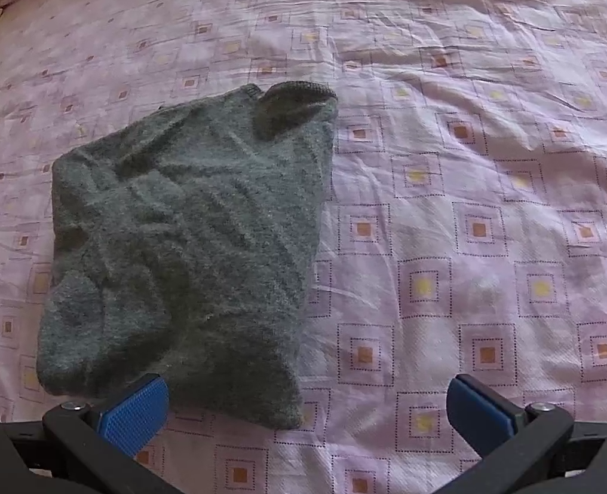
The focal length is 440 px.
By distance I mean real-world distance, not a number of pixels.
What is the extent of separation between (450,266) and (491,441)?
0.634ft

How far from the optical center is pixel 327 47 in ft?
1.293

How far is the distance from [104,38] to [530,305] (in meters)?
0.566

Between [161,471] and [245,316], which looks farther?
[161,471]

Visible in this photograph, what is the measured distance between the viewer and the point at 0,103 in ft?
1.656

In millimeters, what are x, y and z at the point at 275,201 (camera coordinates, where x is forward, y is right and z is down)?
(277, -17, -28)

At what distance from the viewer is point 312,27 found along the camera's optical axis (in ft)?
1.353

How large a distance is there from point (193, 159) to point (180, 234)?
0.231ft

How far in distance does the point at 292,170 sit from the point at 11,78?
531 millimetres

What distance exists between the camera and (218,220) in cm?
27.5

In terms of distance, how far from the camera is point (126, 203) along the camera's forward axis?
0.312m

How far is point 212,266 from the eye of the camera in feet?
0.858

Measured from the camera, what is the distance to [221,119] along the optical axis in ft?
1.111

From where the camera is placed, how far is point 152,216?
11.61 inches

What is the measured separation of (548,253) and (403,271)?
0.102m

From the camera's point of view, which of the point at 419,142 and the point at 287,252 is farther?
the point at 419,142

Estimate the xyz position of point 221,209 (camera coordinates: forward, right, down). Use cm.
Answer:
(27.8, -5.1, -2.4)

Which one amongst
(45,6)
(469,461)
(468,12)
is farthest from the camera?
(45,6)

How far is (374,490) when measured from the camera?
0.241 metres

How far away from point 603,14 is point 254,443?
53.1 centimetres

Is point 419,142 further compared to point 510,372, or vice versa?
point 419,142

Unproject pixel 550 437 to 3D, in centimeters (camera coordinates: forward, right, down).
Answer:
(7.2, 4.8, 3.7)

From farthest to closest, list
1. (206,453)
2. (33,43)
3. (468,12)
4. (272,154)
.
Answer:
(33,43) > (468,12) > (272,154) > (206,453)
